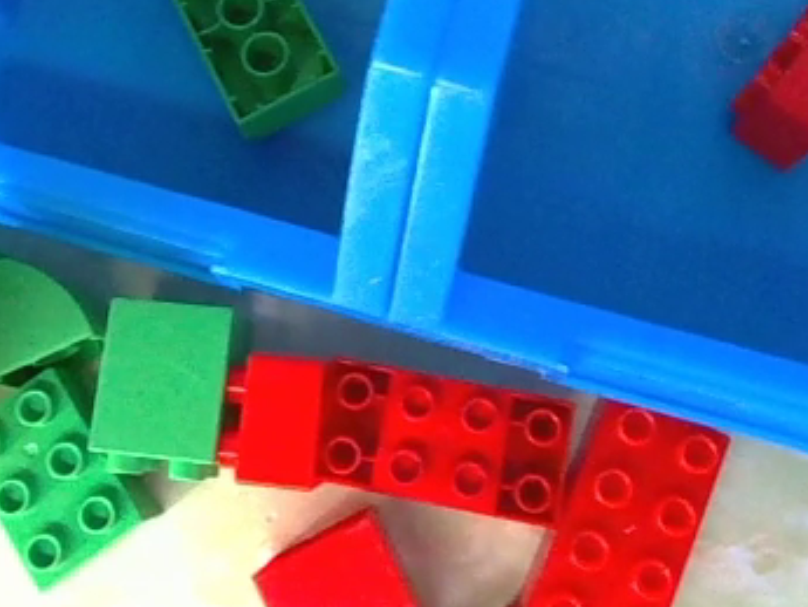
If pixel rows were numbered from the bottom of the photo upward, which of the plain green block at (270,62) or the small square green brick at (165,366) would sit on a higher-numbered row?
The plain green block
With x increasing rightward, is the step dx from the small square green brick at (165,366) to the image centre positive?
Yes
